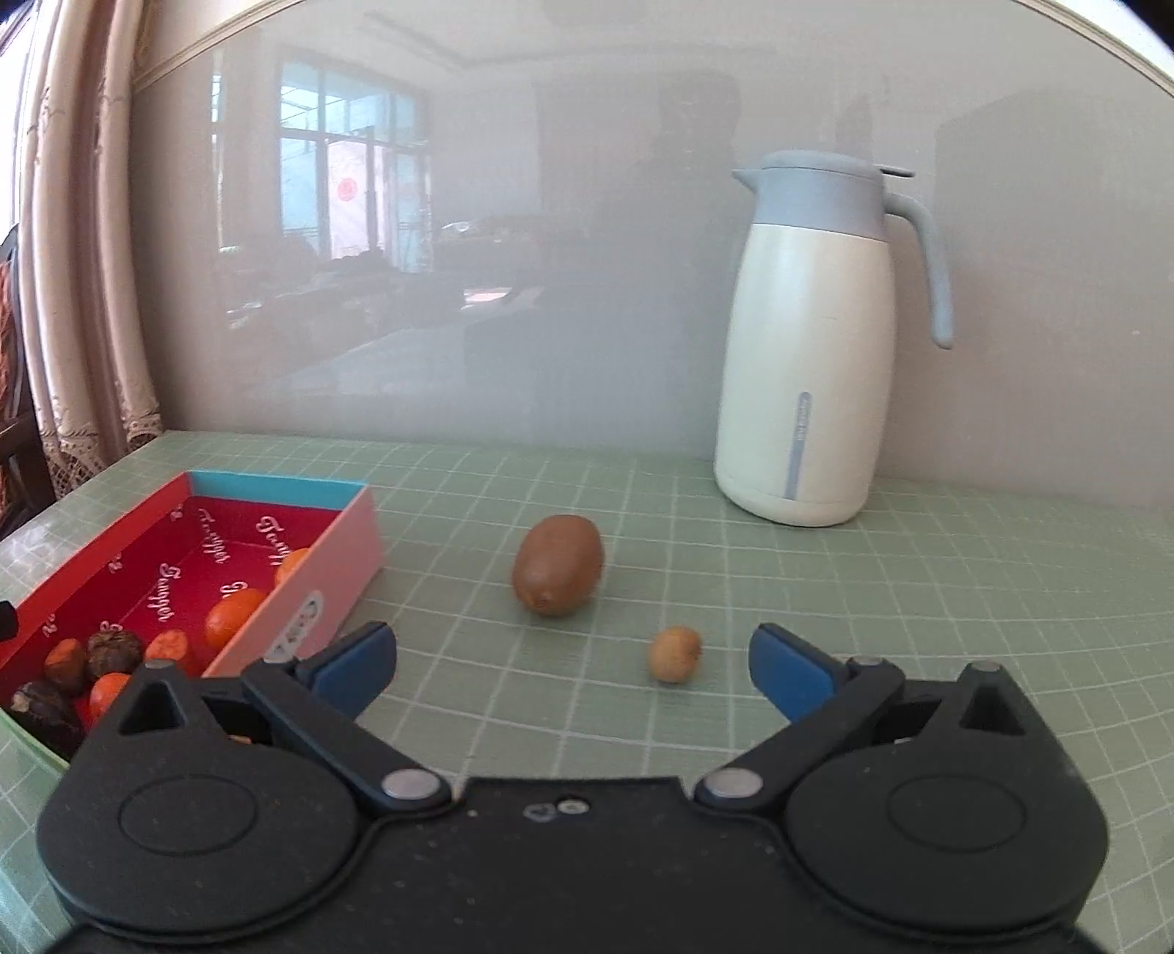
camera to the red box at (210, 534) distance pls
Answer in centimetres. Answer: 34.0
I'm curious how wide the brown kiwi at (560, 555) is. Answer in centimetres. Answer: 4.4
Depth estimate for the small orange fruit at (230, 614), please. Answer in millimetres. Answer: 220
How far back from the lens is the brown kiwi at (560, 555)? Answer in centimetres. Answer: 27.4
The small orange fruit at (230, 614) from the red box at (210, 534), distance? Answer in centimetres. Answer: 16.3
